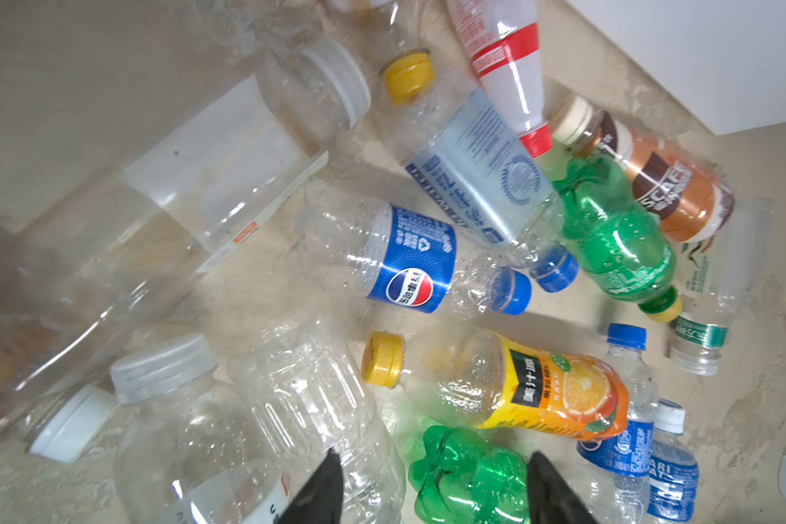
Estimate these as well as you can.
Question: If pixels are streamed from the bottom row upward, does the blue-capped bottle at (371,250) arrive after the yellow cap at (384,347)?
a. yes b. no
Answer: a.

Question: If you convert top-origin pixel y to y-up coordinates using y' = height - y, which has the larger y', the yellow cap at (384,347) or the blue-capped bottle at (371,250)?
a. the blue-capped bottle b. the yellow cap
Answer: a.

